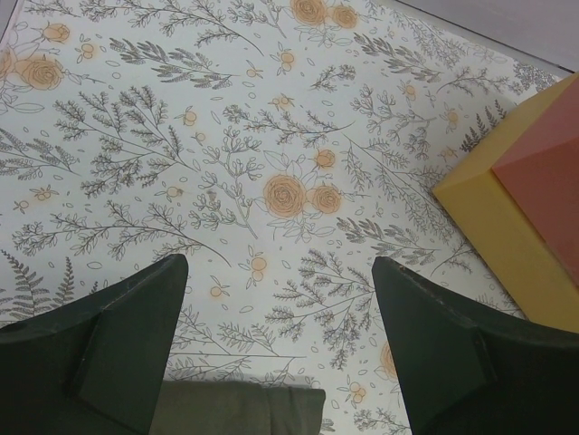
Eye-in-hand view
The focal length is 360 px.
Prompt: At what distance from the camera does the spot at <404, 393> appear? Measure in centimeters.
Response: Estimated at 11.5 centimeters.

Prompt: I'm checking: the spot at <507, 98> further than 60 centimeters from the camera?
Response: No

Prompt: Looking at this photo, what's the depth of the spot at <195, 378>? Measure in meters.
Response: Roughly 0.275 meters.

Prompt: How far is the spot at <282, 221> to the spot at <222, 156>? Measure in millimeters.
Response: roughly 78 millimeters

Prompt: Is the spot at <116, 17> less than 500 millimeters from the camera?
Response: Yes

